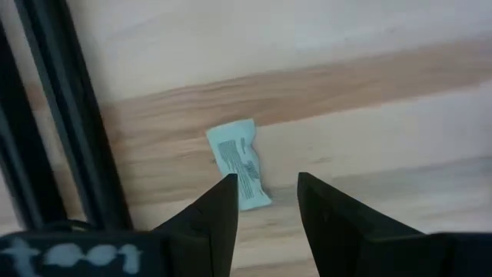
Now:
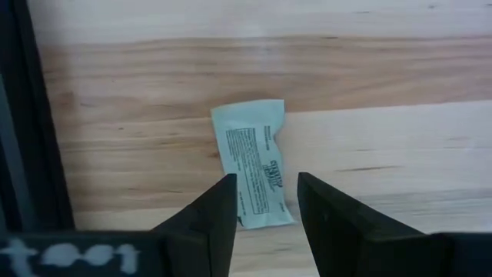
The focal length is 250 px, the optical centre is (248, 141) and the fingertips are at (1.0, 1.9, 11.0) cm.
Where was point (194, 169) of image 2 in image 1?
[201, 171]
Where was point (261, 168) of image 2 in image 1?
[243, 166]
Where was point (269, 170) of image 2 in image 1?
[248, 167]
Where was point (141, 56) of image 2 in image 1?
[161, 101]
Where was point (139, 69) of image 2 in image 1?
[160, 110]
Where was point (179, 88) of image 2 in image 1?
[186, 119]
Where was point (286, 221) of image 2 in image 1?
[267, 203]
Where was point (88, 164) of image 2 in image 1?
[134, 174]
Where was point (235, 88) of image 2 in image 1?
[221, 114]
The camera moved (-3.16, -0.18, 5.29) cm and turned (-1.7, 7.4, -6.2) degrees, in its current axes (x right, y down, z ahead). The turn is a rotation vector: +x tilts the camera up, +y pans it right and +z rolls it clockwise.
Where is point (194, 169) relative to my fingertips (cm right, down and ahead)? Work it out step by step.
In image 1: (201, 171)
Lens distortion: small
With the camera's turn undone = (201, 171) rotated by (1.7, -7.4, 6.2) degrees = (164, 157)
Disparity in x = 164 - 194 = -30 px
Pixels from centre = 164 - 248 = -84 px
Depth = (focal length · move right - pixels from centre · move ahead) / disparity = (250 · (-3.16) - (-84) · 5.29) / (-30) = (-790 - (-444.36)) / (-30) = -345.64 / (-30) = 11.5 cm
Right of the camera = (x - centre x) · depth / focal length = (194 - 248) · 11.5 / 250 = -2.5 cm
Down from the camera = (y - centre y) · depth / focal length = (169 - 141) · 11.5 / 250 = 1.3 cm
From the fingertips = (right, down, depth) - fingertips = (-2.5, 1.3, 11.5) - (1.0, 1.9, 11.0) = (-3.5, -0.6, 0.5) cm
Is that point where the fingertips would close? maybe
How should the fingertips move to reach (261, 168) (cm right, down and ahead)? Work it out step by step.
In image 1: (243, 166)
Lens distortion: small
With the camera's turn undone = (243, 166) rotated by (1.7, -7.4, 6.2) degrees = (208, 156)
Disparity in x = 208 - 261 = -53 px
Pixels from centre = 208 - 248 = -40 px
Depth = (focal length · move right - pixels from centre · move ahead) / disparity = (250 · (-3.16) - (-40) · 5.29) / (-53) = (-790 - (-211.6)) / (-53) = -578.4 / (-53) = 10.9 cm
Right of the camera = (x - centre x) · depth / focal length = (261 - 248) · 10.9 / 250 = 0.6 cm
Down from the camera = (y - centre y) · depth / focal length = (168 - 141) · 10.9 / 250 = 1.2 cm
From the fingertips = (right, down, depth) - fingertips = (0.6, 1.2, 10.9) - (1.0, 1.9, 11.0) = (-0.4, -0.7, -0.1) cm
Is that point where the fingertips would close? yes
